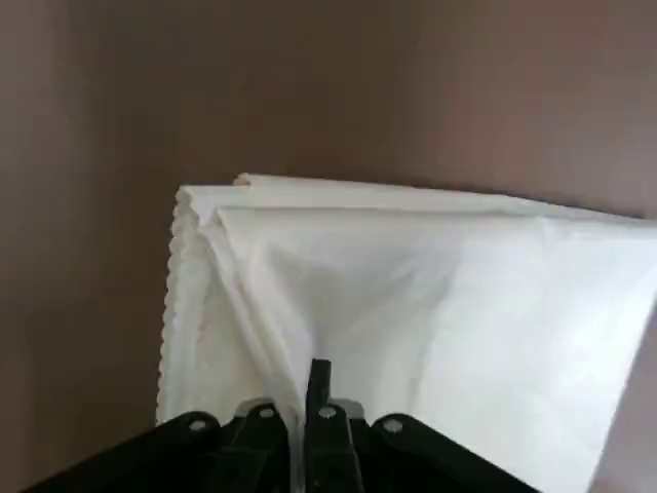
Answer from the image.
Which is closer to the camera if you compare the surface at (301, 236) and the tablecloth at pixel (411, 287)?
a. the tablecloth at pixel (411, 287) b. the surface at (301, 236)
Answer: b
The surface at (123, 271): less than 7 cm from camera?
a. Yes b. No
Answer: b
Is the surface at (445, 52) at a shallower depth than the surface at (237, 363)?
a. Yes b. No
Answer: b
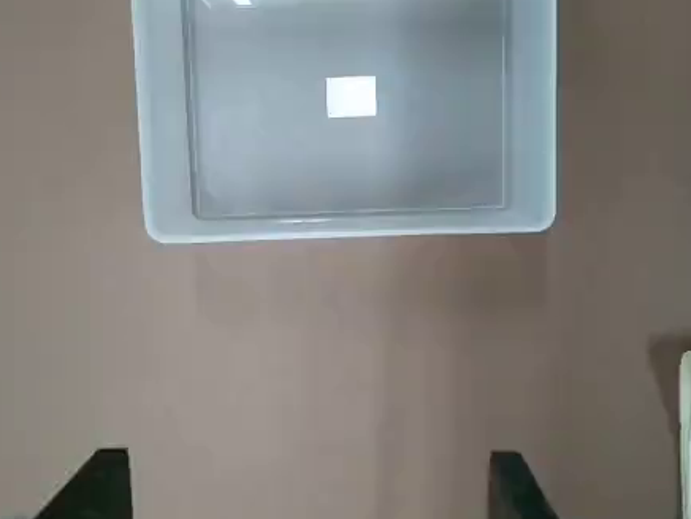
The small white label at pixel (351, 96): less than 140 cm from camera?
a. Yes b. No
Answer: a
